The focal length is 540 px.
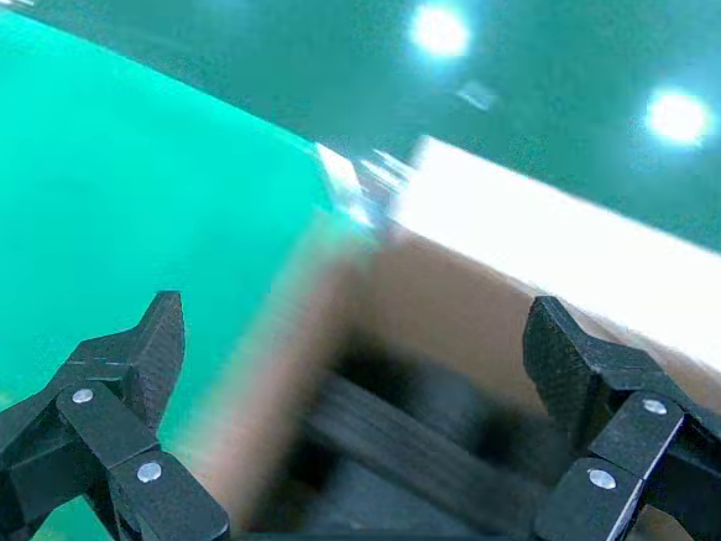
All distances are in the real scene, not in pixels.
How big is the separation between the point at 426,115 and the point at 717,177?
25.4 centimetres

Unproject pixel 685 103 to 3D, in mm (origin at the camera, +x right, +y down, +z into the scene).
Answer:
(293, -151, 508)

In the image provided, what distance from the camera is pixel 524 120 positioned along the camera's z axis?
19.83 inches

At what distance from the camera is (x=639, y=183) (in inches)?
18.93

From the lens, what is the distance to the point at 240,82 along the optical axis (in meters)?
0.53

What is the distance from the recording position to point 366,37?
1.768 ft

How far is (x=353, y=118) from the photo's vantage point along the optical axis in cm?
50.7

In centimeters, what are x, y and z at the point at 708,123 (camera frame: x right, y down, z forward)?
(30.8, -13.1, 50.1)

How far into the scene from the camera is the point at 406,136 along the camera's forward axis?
0.50m

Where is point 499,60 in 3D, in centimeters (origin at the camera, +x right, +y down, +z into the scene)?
(12.9, -19.8, 52.0)

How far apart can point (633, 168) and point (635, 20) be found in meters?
0.16

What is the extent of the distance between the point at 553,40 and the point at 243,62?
303mm

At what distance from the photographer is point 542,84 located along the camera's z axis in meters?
0.52

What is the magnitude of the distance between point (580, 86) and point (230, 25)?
34.6 centimetres

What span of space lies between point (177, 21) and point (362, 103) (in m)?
0.22

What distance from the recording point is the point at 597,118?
0.50 meters

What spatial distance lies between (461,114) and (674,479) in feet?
1.47

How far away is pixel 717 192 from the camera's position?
1.561 ft
